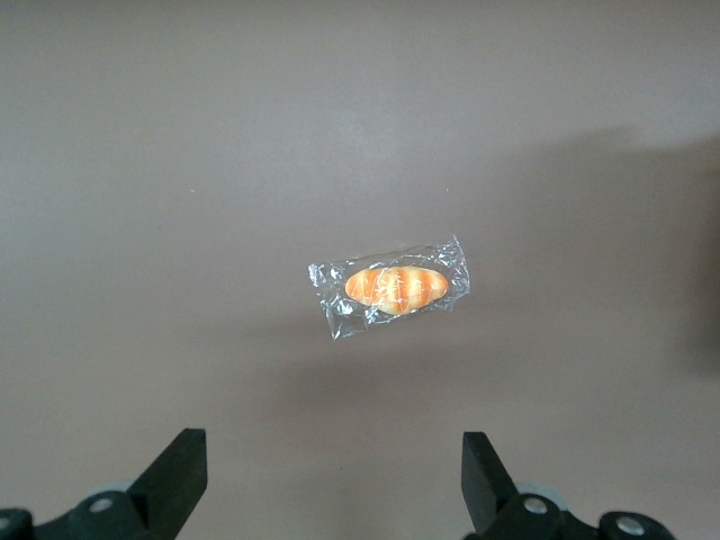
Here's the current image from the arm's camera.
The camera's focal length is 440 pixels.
> In this picture, how far from the camera is the spot at [194, 72]?
[1] 36.1 centimetres [2] 56.1 centimetres
2
> Checking: how far is the spot at [44, 38] from my camera right now?
[1] 31.2 centimetres [2] 55.4 centimetres [3] 17.5 centimetres [4] 9.8 centimetres
2
> Looking at this photo, what's the depth of the spot at [143, 281]?
[1] 58.9 centimetres [2] 126.4 centimetres
1
